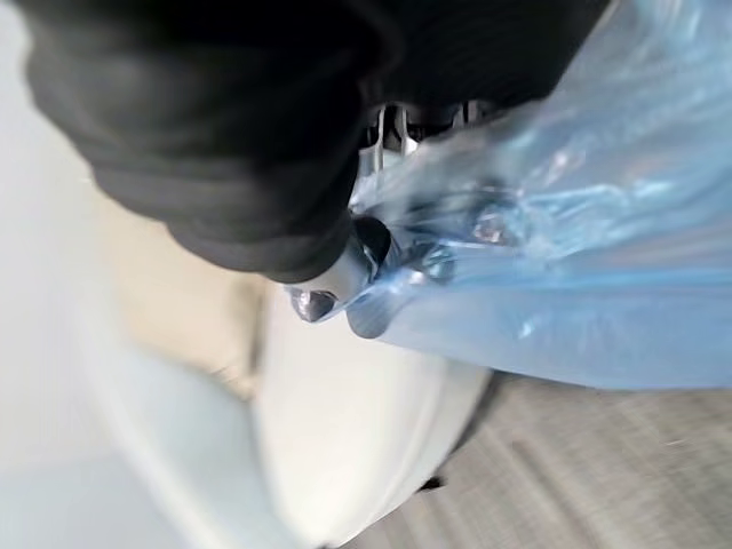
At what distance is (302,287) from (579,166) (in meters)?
0.086

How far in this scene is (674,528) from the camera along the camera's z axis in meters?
0.473

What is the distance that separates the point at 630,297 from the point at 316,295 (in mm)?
107

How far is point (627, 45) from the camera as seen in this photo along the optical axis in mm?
96

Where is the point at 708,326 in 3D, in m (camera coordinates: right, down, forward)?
(0.123, 0.012, 0.122)

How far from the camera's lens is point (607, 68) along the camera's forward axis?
0.098m

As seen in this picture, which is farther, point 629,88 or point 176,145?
point 629,88

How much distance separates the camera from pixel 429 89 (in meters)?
0.060

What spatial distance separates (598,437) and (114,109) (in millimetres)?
691

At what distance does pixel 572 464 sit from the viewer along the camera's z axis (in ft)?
1.890

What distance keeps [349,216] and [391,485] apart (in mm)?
505

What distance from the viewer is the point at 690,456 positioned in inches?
18.14

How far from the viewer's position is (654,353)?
0.443ft

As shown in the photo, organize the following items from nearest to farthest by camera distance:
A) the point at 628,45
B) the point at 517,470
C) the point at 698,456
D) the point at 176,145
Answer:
the point at 176,145 < the point at 628,45 < the point at 698,456 < the point at 517,470

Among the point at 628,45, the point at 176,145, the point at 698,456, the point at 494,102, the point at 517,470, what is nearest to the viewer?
the point at 176,145

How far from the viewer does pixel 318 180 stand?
0.055 m

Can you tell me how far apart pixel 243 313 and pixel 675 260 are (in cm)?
59.6

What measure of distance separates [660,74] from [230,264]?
12.3cm

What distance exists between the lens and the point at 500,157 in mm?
110

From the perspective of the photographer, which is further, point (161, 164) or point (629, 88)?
point (629, 88)

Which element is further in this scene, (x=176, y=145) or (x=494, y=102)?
(x=494, y=102)

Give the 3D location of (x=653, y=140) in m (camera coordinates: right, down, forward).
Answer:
(0.085, -0.042, 0.100)

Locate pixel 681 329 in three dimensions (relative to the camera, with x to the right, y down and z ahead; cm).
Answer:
(11.6, 1.4, 12.6)
